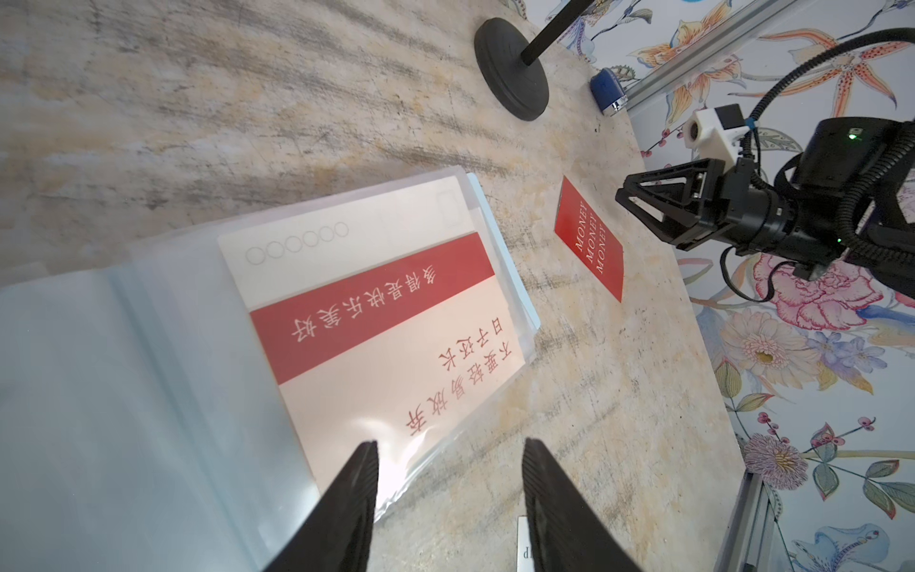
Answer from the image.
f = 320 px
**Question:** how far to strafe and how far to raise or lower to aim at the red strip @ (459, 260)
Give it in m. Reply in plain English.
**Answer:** Getting the TCP in line with the red strip @ (459, 260) takes 0.004 meters right and 0.005 meters up.

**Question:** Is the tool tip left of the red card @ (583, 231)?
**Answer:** Yep.

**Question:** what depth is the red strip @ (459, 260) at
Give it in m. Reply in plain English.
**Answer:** The depth at the red strip @ (459, 260) is 0.205 meters.

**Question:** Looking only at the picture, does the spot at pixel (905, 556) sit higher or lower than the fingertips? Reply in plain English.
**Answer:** The spot at pixel (905, 556) is lower in the picture.

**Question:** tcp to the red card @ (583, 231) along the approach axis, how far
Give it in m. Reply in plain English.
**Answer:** To be level with the red card @ (583, 231), the gripper must still advance 0.312 meters.

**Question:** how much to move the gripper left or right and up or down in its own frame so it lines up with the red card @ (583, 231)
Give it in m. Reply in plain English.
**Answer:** The in-plane displacement from the gripper axis to the red card @ (583, 231) amounts to 0.159 meters right and 0.041 meters down.

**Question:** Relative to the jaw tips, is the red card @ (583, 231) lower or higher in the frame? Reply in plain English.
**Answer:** The red card @ (583, 231) is higher in the frame.

